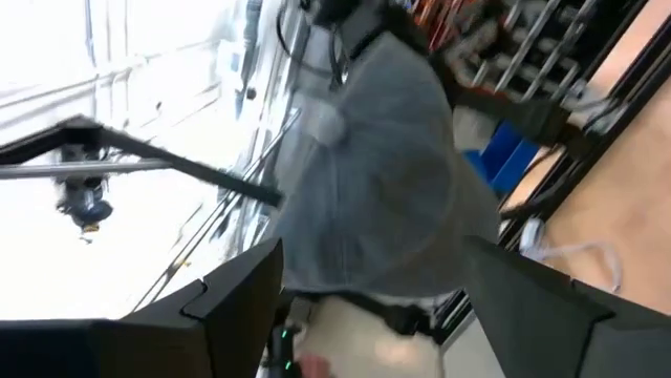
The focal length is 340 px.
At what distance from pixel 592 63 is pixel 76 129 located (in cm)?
257.9

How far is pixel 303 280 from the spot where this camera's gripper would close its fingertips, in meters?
0.088

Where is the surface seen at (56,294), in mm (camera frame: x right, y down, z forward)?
(-2400, 876, 2857)

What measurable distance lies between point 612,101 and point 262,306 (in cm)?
79.7

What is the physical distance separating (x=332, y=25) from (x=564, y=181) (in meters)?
0.599

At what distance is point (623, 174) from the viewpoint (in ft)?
1.901

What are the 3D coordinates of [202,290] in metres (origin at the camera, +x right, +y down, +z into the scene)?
(-0.027, 0.020, 0.068)

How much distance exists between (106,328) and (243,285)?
37 millimetres

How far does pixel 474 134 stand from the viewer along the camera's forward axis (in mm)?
3320

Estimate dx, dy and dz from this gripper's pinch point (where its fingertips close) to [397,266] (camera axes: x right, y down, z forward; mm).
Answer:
(23, 23, 78)

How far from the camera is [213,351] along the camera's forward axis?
61mm

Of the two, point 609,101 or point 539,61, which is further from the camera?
point 539,61

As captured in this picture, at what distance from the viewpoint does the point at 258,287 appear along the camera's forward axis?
0.082 m

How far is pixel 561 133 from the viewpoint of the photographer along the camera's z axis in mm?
643

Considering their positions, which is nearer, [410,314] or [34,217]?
[410,314]

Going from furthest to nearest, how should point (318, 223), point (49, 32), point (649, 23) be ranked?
point (49, 32), point (649, 23), point (318, 223)

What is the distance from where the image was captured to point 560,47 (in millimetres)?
2075

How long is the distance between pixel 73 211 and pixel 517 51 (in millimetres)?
3502

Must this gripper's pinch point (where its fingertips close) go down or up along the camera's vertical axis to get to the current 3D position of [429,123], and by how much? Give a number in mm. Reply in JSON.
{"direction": "up", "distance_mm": 55}

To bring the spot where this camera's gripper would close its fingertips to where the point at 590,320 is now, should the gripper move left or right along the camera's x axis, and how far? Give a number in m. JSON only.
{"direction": "right", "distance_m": 0.033}

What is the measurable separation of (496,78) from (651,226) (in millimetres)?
2058

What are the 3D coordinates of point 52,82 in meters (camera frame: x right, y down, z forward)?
(-1.856, -0.714, 2.186)

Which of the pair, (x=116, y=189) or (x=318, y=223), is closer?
(x=318, y=223)

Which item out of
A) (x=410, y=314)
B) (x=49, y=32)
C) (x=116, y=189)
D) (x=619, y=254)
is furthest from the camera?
(x=116, y=189)

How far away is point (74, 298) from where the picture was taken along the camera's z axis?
3057 millimetres

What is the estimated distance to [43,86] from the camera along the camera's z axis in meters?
2.128

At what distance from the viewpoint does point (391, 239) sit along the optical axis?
7.23 inches
